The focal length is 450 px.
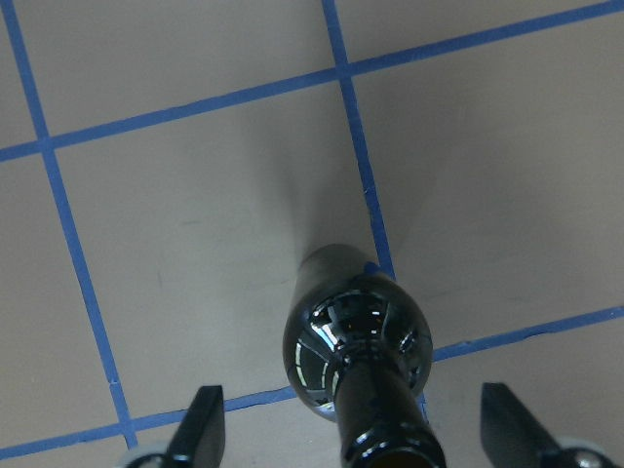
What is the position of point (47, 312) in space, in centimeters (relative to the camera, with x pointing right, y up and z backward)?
(-21.9, -6.5, -36.7)

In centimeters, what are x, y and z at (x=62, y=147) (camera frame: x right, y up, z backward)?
(-19.9, 6.7, -35.3)

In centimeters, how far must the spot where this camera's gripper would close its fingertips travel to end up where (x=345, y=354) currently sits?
2.9

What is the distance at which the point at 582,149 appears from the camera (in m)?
0.357

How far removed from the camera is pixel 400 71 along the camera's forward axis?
13.77 inches

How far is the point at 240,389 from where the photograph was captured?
37.5 centimetres

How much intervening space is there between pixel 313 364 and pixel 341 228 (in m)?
0.172

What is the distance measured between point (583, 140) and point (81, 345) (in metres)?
0.438

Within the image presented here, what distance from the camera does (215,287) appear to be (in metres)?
0.366

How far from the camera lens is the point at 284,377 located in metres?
0.374

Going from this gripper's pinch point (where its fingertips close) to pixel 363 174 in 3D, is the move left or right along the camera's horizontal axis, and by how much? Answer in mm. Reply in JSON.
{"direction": "right", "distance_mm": 25}

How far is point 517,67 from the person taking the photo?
350mm

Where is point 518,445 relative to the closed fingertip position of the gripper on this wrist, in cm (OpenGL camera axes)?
(4.3, 0.1, 3.9)

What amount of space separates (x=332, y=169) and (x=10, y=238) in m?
0.264

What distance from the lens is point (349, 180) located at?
35.8 cm

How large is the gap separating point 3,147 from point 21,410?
21.7 centimetres

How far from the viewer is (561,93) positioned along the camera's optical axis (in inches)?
13.88

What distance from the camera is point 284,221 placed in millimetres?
361

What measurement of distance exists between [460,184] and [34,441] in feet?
1.355

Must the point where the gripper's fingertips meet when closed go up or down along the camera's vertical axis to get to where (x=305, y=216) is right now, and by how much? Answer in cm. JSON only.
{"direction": "up", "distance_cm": 7.1}

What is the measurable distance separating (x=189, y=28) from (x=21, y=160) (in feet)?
0.549

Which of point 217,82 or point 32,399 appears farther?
point 32,399

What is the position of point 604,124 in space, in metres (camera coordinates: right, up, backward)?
(0.228, 0.086, -0.355)

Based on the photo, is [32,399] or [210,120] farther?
[32,399]
